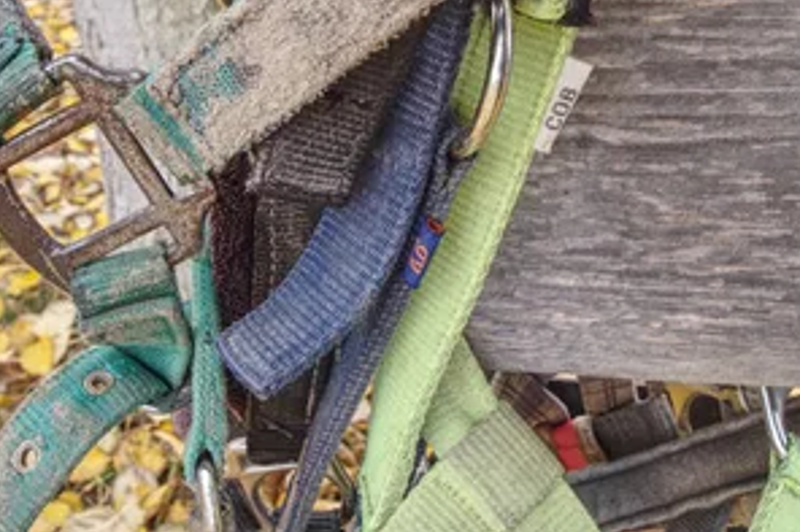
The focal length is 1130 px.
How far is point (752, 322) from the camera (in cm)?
35.2
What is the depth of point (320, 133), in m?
0.302
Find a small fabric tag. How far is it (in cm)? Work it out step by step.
Position in the image: (563, 101)
Opposite edges: (539, 152), (582, 60)
Apparent size = sqrt((582 - 539)^2 + (152 - 60)^2) = 102 px
Actual size: about 2.9 cm
Depth = focal length * actual size / apparent size = 1130 * 2.9 / 102 = 32.1 cm
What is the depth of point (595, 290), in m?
0.349
